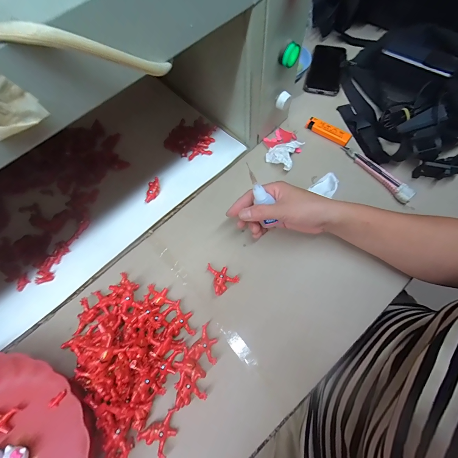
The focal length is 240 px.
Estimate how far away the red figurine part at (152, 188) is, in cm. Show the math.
Opposite edges: (156, 177), (150, 201)
Real size parallel to the image plane ≈ 4.2 cm
Size in pixels = √((156 − 150)² + (201 − 177)²) = 25 px
Distance = focal length × real size ÷ size in pixels = 240 × 4.2 ÷ 25 = 40.3 cm
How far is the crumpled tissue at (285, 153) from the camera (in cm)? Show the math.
Opposite edges: (298, 141), (283, 169)
Real size parallel to the image plane ≈ 5.6 cm
Size in pixels = √((298 − 283)² + (169 − 141)²) = 32 px
Distance = focal length × real size ÷ size in pixels = 240 × 5.6 ÷ 32 = 42.0 cm
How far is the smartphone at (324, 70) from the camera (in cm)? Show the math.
Opposite edges: (331, 46), (320, 94)
Real size parallel to the image plane ≈ 10.4 cm
Size in pixels = √((331 − 320)² + (94 − 46)²) = 49 px
Distance = focal length × real size ÷ size in pixels = 240 × 10.4 ÷ 49 = 50.9 cm
